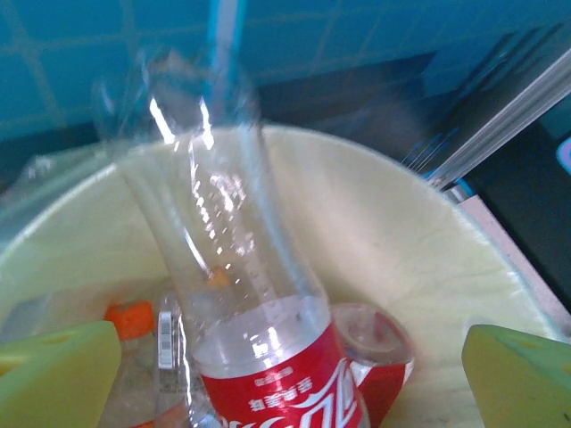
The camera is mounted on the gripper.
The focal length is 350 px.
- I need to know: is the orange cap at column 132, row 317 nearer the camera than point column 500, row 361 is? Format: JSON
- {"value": false}
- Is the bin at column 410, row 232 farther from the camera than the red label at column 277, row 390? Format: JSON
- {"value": true}
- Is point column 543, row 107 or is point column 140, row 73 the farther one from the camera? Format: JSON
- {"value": "point column 543, row 107"}
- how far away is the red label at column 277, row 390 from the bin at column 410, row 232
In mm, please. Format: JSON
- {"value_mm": 136}
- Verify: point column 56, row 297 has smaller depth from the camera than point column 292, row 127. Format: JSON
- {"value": true}
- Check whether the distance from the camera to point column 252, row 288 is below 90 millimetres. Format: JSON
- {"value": false}
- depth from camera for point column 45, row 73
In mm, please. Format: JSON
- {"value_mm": 138}
